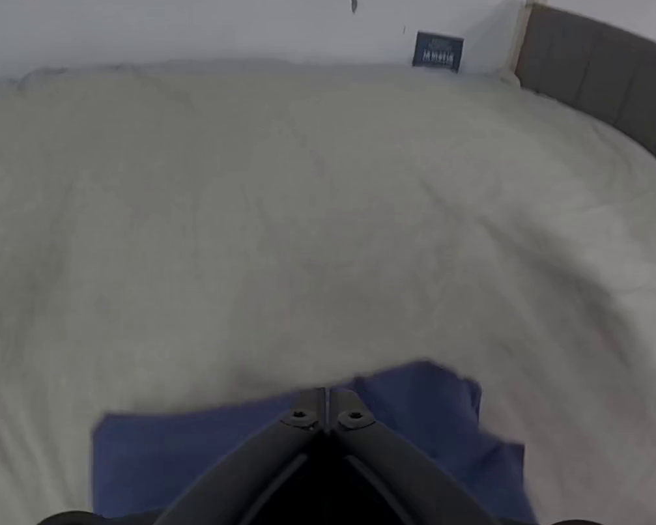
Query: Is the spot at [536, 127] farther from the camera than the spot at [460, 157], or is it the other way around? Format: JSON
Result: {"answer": "spot at [536, 127]"}
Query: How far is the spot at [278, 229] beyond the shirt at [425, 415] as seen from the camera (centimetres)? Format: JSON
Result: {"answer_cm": 12.9}
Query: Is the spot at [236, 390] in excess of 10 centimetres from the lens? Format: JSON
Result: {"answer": true}
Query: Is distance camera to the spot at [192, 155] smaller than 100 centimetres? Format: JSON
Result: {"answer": true}
